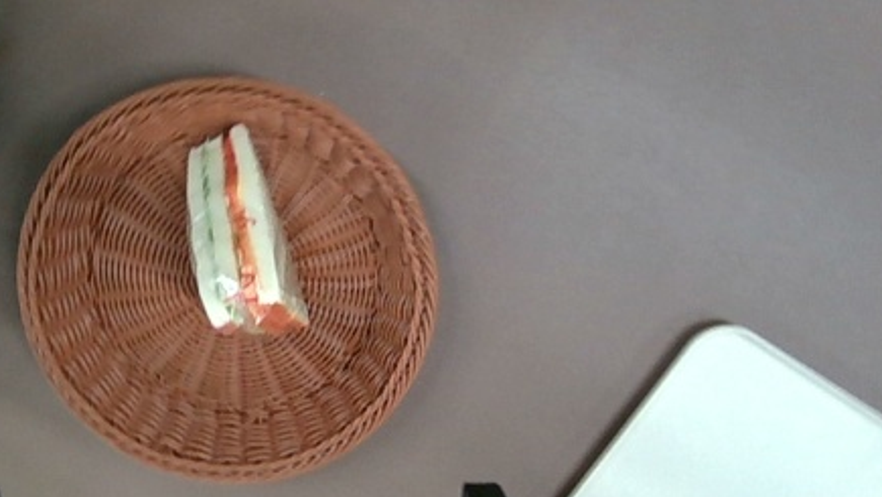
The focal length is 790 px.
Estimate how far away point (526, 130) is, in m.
0.577
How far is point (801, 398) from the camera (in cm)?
61.0
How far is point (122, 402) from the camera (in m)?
0.598
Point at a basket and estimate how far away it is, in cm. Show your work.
Location: (199, 402)
Edges: (19, 279), (436, 279)
Apparent size = 436 - 19 = 417 px
Real size ~ 29.6 cm
Depth = focal length * real size / apparent size = 790 * 29.6 / 417 = 56.1 cm
